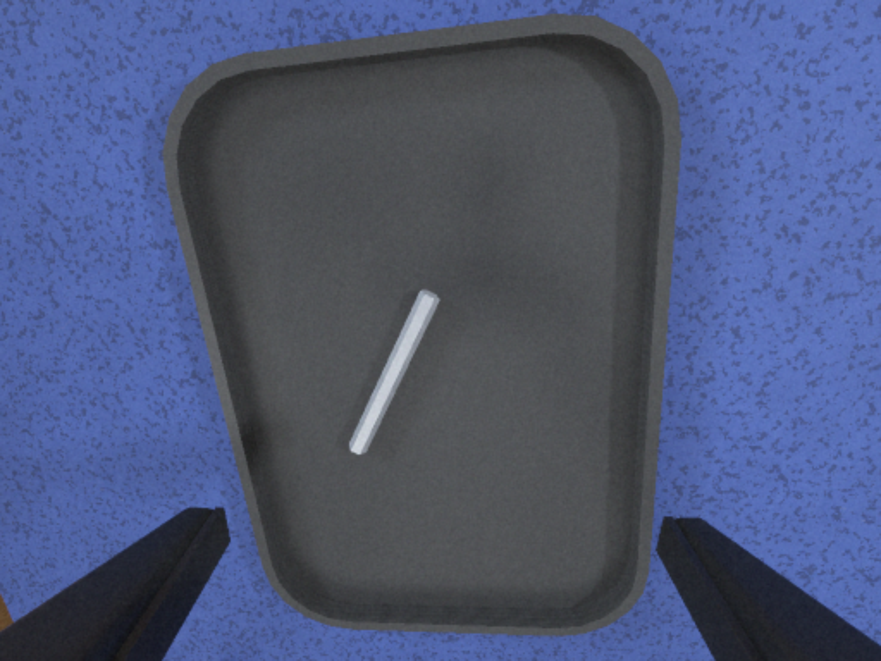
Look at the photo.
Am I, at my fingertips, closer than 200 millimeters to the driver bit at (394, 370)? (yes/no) Yes
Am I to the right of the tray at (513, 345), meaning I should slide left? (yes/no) No
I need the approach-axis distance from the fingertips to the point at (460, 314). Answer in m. Still 0.094 meters.
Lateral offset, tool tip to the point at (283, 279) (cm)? Maybe 6.3 centimeters left.
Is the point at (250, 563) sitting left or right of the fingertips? I'd say left.
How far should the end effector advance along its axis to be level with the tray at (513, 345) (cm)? 9.2 centimeters more.
